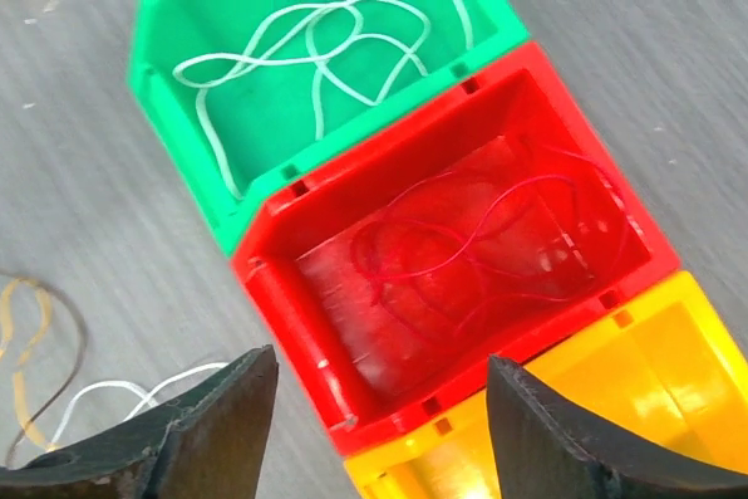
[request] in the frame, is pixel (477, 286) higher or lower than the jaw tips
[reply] In the frame, pixel (477, 286) appears higher than the jaw tips.
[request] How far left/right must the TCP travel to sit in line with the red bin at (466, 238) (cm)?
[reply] Roughly 4.7 cm to the right.
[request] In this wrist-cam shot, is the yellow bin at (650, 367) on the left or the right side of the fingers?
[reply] For the yellow bin at (650, 367), it's right.
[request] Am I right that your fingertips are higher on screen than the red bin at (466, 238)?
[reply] No.
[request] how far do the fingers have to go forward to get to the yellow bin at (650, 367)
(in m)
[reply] It's 0.082 m.
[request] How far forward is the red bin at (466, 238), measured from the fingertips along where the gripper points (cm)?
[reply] Roughly 14.7 cm.
